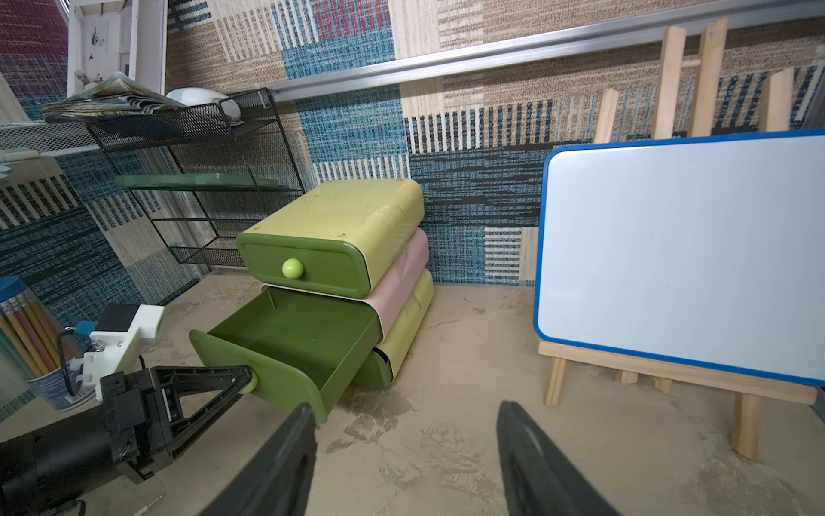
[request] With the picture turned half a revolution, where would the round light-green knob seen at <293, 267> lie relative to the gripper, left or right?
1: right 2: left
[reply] 1
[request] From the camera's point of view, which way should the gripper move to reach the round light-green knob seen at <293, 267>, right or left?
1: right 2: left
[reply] 2
